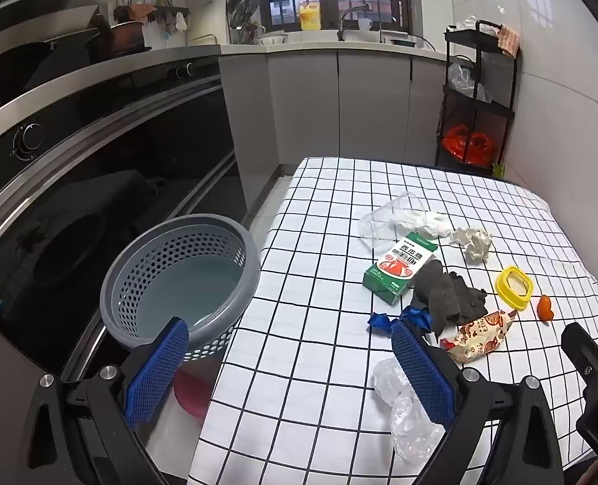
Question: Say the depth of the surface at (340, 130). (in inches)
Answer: 48.6

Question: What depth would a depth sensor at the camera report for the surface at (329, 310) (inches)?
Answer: 11.9

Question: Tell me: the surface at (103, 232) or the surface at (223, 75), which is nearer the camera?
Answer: surface at (103, 232)

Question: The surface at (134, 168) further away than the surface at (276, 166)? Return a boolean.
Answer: False

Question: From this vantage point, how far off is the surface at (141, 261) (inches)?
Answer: 16.2

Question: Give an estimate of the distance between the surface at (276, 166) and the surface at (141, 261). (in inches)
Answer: 43.8

